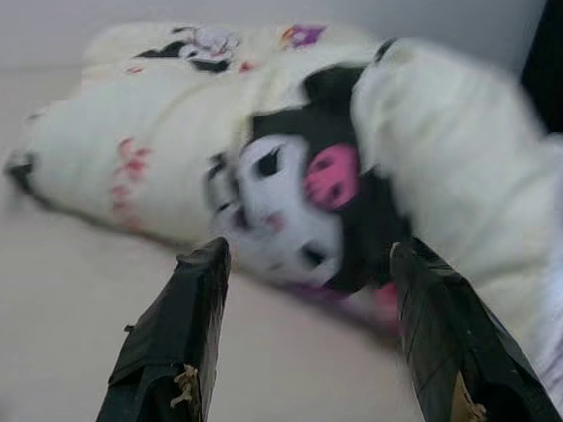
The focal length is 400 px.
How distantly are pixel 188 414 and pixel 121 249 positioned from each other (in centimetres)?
31.2

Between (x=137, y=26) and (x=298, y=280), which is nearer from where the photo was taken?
(x=298, y=280)

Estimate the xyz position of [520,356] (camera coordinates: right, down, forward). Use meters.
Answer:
(0.040, 0.024, 0.067)

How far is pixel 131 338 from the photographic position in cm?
7.1

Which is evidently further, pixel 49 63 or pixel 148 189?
pixel 49 63

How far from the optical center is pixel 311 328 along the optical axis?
0.29 metres

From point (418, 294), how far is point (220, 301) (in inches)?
1.83

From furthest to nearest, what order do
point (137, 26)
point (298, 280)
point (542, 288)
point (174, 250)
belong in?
point (137, 26) → point (174, 250) → point (298, 280) → point (542, 288)

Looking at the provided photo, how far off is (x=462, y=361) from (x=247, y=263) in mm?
251

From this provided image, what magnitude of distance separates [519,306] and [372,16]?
89.0 centimetres

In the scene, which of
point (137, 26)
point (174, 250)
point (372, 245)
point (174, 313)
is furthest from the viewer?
point (137, 26)

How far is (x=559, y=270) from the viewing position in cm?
16.2

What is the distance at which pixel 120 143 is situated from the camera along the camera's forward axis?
34.3 centimetres

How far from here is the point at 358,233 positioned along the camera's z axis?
0.24 metres

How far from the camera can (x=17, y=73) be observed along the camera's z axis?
0.85m

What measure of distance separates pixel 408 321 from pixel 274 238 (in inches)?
7.14

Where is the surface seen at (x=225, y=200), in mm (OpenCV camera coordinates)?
(-40, -8, 291)

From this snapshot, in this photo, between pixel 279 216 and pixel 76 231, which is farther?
pixel 76 231

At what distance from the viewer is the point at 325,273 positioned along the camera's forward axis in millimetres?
265

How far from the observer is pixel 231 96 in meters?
0.34

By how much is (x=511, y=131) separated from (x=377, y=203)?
0.07m

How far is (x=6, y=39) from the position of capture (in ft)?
2.74

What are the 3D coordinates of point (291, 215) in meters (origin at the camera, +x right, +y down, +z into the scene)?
(0.007, 0.003, 0.263)
